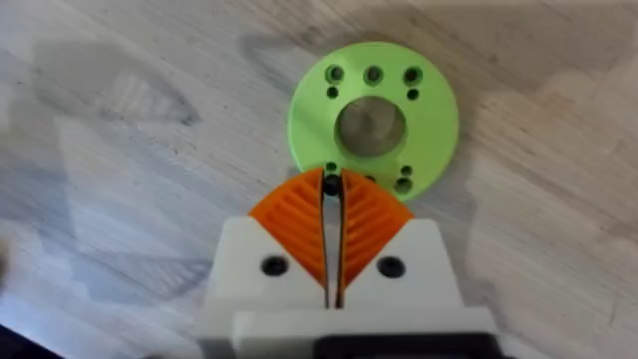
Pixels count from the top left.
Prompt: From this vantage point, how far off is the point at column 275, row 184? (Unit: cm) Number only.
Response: 23

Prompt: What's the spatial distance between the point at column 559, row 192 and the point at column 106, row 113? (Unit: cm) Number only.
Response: 28

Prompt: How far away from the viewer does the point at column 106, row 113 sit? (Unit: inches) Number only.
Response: 9

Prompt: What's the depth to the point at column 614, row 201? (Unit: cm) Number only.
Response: 21

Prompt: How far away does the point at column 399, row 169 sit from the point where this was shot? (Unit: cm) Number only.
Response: 20

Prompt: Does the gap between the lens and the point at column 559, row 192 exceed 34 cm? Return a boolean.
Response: false

